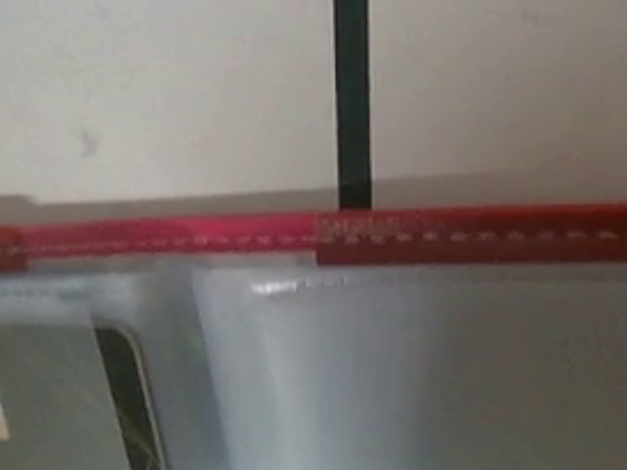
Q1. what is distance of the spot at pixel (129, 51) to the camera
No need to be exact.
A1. 0.11 meters

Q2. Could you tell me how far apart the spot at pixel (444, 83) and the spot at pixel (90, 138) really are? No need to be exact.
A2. 0.05 meters

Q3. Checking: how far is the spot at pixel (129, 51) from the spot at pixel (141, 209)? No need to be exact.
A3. 0.02 meters

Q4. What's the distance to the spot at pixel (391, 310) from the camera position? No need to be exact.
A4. 0.10 meters

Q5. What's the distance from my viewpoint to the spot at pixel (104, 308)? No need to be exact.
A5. 0.11 meters

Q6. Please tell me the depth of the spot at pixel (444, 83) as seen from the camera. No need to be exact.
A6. 0.10 meters

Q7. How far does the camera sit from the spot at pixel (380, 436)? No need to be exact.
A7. 0.11 meters

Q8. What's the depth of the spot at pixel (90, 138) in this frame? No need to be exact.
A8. 0.12 meters

